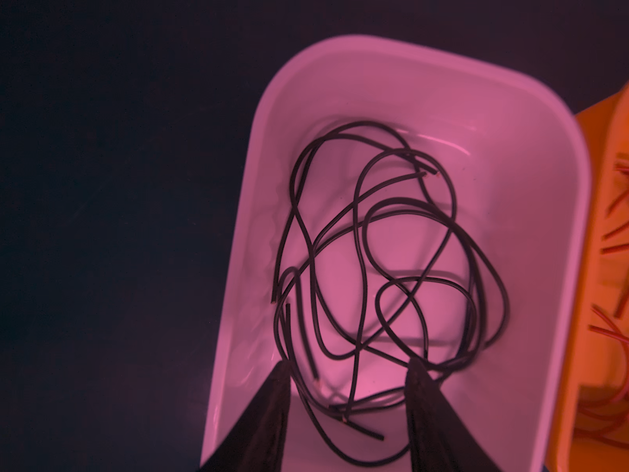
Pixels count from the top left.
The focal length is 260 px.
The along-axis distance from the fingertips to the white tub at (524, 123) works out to 8.4 cm.
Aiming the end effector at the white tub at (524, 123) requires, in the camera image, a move up.
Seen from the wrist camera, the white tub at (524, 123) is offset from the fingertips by 9.6 cm to the right.
